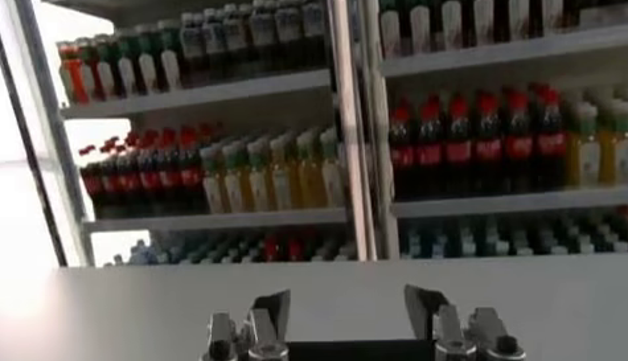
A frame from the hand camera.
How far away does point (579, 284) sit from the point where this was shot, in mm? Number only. 469
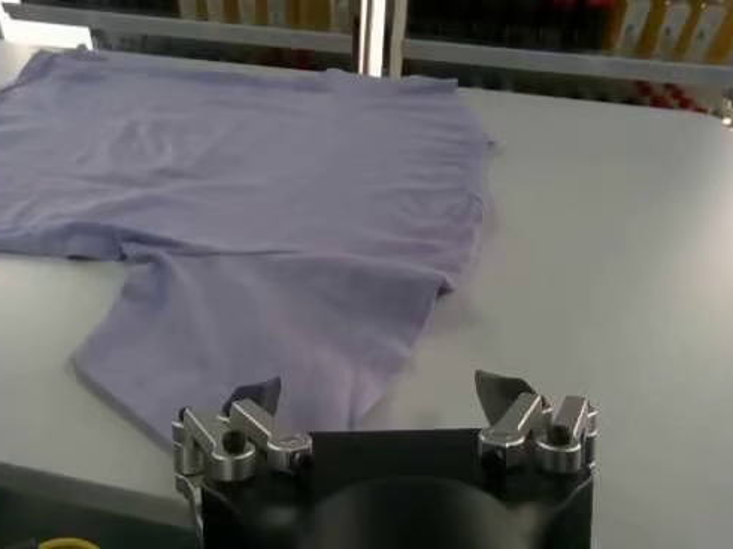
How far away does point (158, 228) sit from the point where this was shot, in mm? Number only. 356
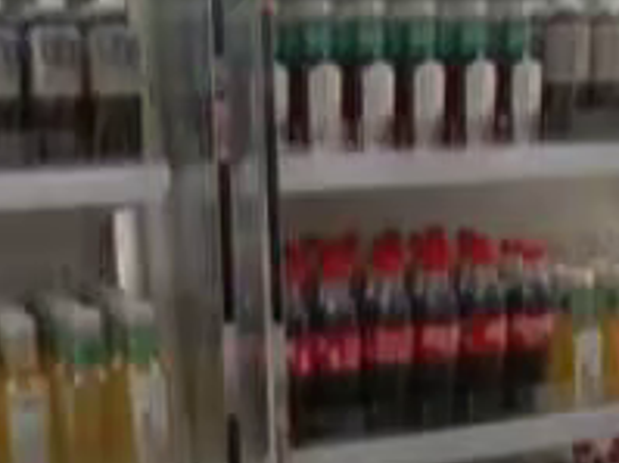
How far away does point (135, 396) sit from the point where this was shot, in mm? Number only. 792
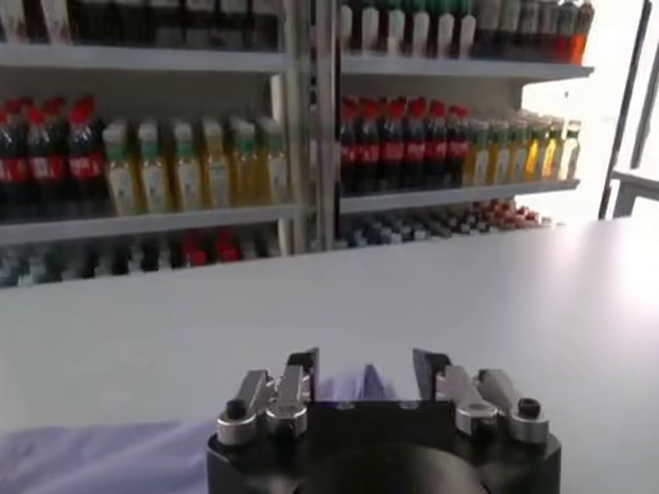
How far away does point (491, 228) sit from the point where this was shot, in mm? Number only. 1404
